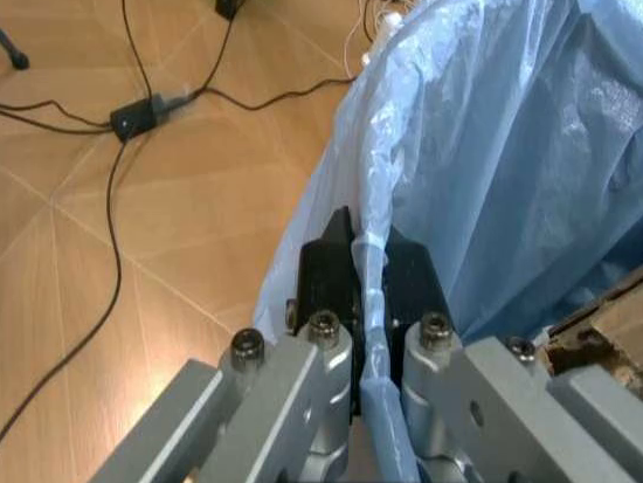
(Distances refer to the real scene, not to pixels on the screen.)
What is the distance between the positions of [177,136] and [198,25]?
1.047 ft

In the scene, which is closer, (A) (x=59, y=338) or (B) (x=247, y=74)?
(A) (x=59, y=338)

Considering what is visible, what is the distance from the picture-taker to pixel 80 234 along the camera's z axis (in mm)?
796

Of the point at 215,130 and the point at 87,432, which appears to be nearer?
the point at 87,432

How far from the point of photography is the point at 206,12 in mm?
1139

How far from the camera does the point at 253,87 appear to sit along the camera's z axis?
3.601ft

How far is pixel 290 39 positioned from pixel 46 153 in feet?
2.40

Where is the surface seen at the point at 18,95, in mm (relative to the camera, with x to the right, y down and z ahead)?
(-687, -249, 854)

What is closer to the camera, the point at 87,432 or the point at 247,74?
the point at 87,432

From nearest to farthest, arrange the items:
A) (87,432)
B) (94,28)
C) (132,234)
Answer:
(87,432) < (132,234) < (94,28)

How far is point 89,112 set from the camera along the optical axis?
0.90m

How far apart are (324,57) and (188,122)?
497 mm

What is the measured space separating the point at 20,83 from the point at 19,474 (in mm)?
636

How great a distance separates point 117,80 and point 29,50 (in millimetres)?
193

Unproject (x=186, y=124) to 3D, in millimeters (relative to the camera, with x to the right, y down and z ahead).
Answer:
(-349, -227, 978)

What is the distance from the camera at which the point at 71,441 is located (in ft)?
2.21

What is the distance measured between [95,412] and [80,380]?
0.176 ft

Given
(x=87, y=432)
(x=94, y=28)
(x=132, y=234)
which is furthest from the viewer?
(x=94, y=28)

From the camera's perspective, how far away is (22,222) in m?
0.77

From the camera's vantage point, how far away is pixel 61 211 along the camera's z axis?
2.620 ft

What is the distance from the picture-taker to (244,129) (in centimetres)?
103.4

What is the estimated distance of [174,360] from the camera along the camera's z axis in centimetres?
77.4

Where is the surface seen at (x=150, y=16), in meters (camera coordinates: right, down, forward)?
(-0.484, -0.477, 1.061)
